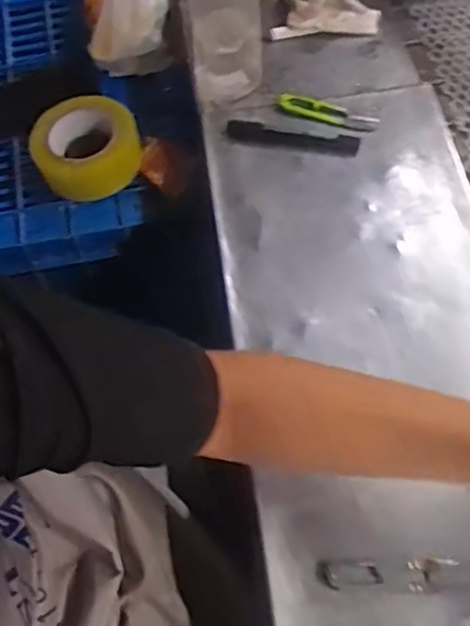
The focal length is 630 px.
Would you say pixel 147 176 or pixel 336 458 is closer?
pixel 336 458

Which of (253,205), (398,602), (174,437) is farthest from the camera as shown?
(253,205)

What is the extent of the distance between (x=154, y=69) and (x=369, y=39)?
0.290 metres

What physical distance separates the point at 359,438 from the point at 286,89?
42.5 centimetres

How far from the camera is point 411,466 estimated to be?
386mm

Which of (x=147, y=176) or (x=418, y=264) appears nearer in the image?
(x=418, y=264)

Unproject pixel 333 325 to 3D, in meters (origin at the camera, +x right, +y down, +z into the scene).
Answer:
(0.085, 0.010, 0.553)

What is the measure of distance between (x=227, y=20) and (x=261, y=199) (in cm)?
17.4

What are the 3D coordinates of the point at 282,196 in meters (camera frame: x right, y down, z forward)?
(0.045, -0.112, 0.604)

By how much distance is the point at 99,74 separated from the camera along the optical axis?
2.697ft

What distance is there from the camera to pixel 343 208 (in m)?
0.595

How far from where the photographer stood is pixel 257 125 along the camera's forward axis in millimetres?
644

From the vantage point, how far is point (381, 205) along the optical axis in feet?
1.962

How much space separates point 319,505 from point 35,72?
67.3cm

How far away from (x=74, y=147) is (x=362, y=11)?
36.4 cm

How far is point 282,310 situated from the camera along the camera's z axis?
55.3cm

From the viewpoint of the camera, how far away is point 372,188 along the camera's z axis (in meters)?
0.606

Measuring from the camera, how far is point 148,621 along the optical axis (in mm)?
543

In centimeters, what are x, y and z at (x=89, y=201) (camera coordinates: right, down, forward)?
(-17.2, -13.3, 73.1)

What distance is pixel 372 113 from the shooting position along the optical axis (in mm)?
653

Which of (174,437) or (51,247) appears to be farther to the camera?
(51,247)

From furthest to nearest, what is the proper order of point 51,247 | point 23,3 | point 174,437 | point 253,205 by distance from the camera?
1. point 23,3
2. point 51,247
3. point 253,205
4. point 174,437

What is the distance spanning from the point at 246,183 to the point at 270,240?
0.233 feet
